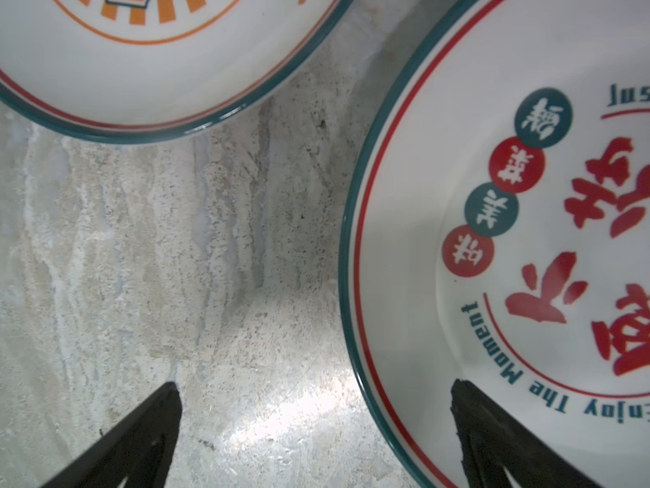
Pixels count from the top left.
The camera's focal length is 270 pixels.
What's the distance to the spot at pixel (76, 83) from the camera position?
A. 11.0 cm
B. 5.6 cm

A

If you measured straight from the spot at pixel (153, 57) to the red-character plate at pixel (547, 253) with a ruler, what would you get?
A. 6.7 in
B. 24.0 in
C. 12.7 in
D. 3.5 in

A

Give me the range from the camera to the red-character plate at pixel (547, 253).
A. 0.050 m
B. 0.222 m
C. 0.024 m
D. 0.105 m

D

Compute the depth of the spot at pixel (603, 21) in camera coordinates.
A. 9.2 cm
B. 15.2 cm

A

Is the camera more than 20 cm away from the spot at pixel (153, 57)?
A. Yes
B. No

B

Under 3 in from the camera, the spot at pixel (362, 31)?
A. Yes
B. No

B

